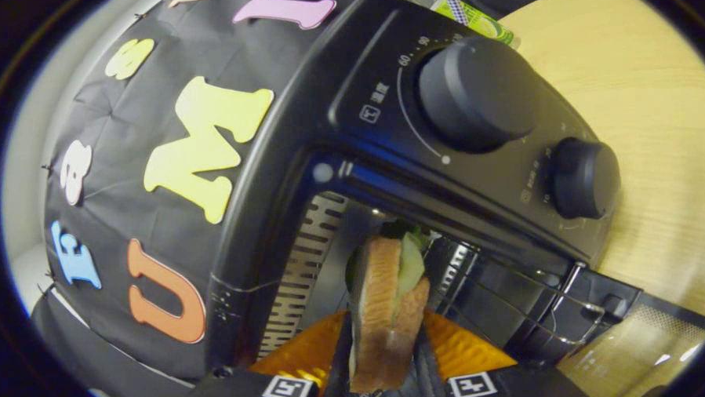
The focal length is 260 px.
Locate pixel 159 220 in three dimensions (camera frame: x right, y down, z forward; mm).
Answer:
(-477, 49, 498)

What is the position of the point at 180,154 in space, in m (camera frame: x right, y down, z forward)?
(-0.411, -0.126, 0.505)

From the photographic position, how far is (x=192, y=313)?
0.49 metres

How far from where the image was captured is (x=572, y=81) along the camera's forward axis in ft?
0.56

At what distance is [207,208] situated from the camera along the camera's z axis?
19.44 inches

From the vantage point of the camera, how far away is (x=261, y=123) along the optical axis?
0.49 m

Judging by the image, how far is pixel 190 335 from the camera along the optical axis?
0.49m

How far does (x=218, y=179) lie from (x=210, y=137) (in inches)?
4.52

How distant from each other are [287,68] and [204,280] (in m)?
0.57

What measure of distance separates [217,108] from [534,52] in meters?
0.63

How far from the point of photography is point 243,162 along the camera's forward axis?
1.612 ft

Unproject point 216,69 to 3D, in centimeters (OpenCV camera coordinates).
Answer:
(-36.1, -38.8, 51.5)

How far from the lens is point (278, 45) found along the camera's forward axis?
1.621ft

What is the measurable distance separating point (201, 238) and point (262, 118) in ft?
1.05

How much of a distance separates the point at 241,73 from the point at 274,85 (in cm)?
11.8

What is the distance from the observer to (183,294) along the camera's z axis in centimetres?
49.0

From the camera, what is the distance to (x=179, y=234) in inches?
19.48
